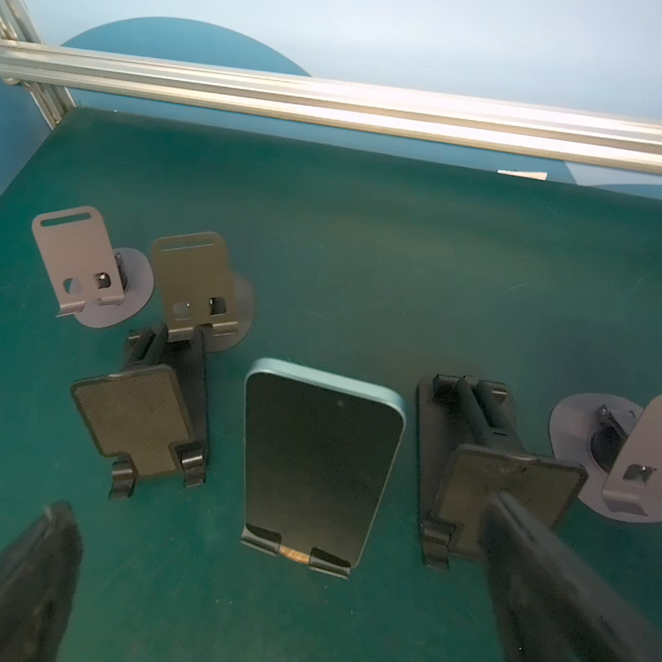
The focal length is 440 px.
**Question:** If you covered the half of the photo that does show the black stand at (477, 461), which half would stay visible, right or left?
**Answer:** left

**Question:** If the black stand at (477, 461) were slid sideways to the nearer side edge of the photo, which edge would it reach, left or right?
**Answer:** right

